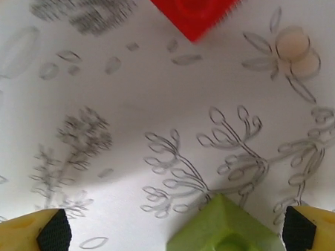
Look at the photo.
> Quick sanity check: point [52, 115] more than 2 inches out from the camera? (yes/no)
Yes.
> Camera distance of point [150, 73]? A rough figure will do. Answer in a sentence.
The camera sees point [150, 73] at a depth of 4 inches.
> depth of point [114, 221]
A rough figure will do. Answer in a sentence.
In camera coordinates, point [114, 221] has a depth of 4 inches.
